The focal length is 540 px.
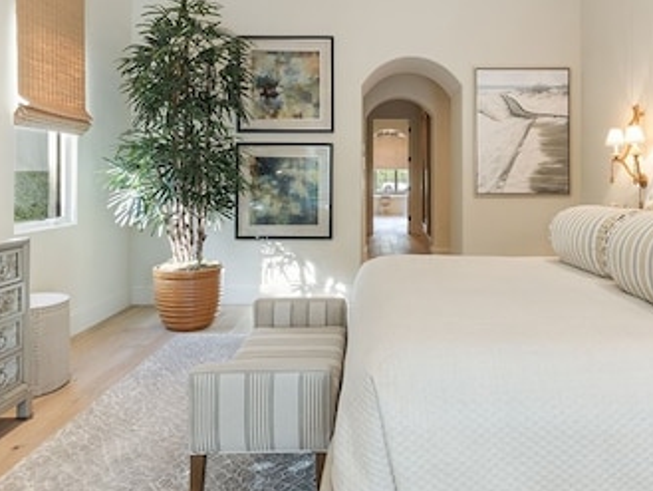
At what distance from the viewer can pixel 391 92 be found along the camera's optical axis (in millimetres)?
7298

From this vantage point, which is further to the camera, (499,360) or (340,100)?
(340,100)

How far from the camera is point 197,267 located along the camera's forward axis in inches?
169

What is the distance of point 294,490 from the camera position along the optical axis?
2130mm

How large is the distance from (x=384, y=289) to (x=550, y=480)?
0.94m

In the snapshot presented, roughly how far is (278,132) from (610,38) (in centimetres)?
292

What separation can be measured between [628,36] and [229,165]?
3.17 meters

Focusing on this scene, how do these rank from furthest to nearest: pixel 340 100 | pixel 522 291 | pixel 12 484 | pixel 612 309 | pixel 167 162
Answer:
1. pixel 340 100
2. pixel 167 162
3. pixel 12 484
4. pixel 522 291
5. pixel 612 309

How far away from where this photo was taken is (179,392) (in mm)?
3063

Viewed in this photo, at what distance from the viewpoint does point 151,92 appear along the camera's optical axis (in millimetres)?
3993

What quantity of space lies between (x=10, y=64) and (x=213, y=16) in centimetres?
193

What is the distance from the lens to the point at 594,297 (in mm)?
1768

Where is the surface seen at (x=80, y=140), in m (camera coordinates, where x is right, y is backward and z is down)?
(-1.79, -4.20, -0.81)

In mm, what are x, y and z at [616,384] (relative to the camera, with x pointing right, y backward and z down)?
(682, -1219, 322)

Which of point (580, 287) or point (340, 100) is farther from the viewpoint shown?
point (340, 100)

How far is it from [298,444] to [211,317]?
104 inches

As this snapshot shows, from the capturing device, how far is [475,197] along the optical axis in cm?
482

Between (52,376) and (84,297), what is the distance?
1.24 metres

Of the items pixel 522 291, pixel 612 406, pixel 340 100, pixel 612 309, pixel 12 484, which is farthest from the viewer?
pixel 340 100

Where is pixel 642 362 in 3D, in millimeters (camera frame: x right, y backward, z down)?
(759, -1233, 278)

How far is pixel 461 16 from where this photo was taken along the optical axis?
459 cm

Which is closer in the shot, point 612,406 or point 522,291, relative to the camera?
point 612,406

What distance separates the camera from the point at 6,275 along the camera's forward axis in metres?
2.64
